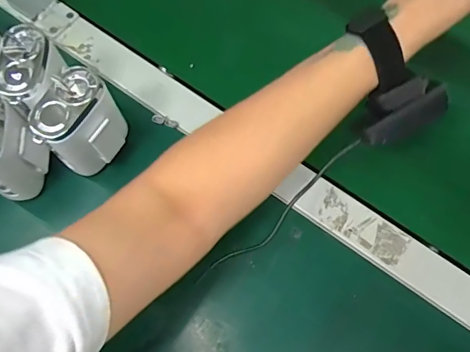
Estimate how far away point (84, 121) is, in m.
0.346
